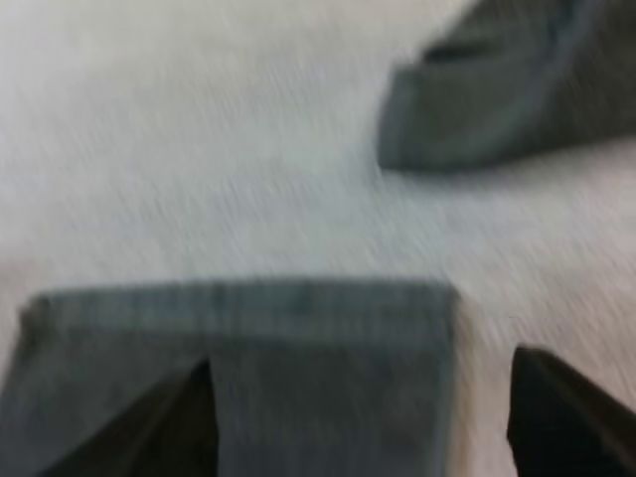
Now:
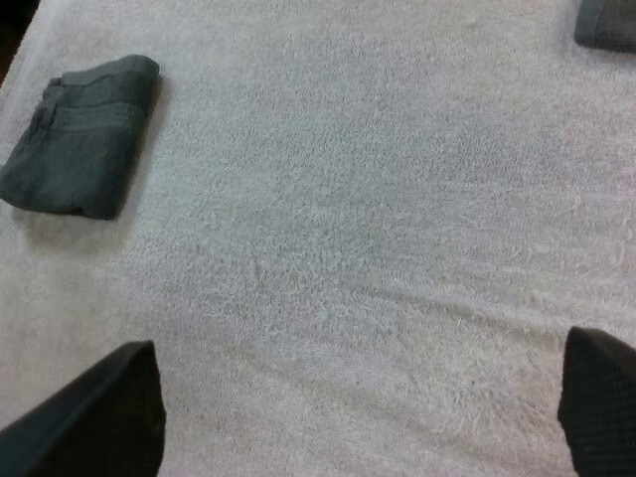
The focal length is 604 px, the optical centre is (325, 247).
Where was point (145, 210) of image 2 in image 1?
out of view
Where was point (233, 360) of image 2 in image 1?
out of view
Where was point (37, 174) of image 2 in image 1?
out of view
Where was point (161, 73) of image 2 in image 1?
out of view
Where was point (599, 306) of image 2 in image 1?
out of view
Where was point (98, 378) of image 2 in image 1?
on the gripper
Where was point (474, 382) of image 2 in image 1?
out of view
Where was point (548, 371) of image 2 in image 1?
out of view
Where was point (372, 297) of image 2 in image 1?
out of view
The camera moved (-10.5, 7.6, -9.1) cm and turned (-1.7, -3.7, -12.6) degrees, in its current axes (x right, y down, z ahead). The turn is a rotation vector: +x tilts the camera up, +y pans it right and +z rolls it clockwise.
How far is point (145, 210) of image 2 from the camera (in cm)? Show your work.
Same point in image 1: out of view, so can't triangulate
Depth ≈ 52.6 cm
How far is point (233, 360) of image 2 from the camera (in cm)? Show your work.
Same point in image 1: out of view, so can't triangulate
Depth ≈ 44.4 cm
